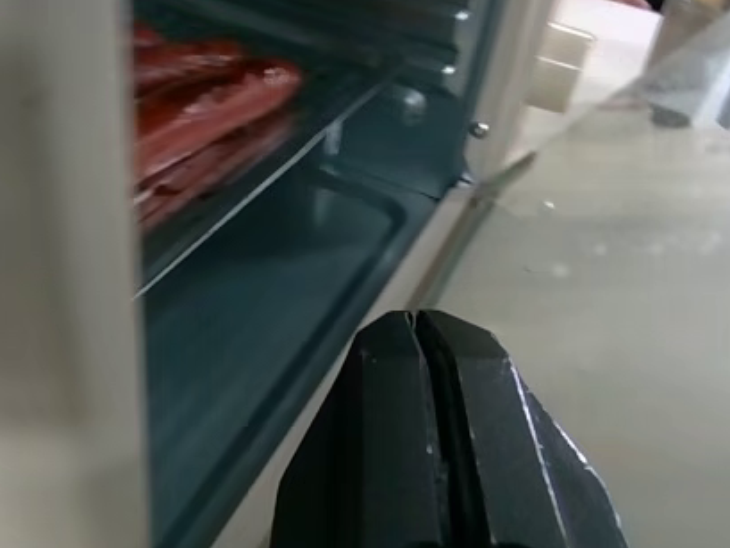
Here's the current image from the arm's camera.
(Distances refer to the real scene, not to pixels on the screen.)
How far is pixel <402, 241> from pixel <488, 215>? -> 6.5 centimeters
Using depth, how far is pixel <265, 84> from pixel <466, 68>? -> 9.9 centimeters
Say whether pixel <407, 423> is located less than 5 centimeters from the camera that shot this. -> no
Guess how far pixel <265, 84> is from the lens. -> 26.2 centimeters
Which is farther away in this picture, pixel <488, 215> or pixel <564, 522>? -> pixel <488, 215>
